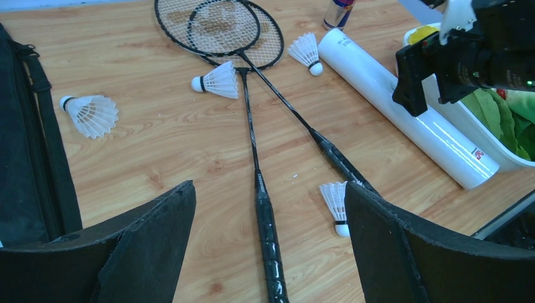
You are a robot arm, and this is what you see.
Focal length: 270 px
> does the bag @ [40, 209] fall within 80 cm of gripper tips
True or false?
true
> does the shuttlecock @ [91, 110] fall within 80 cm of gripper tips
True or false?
true
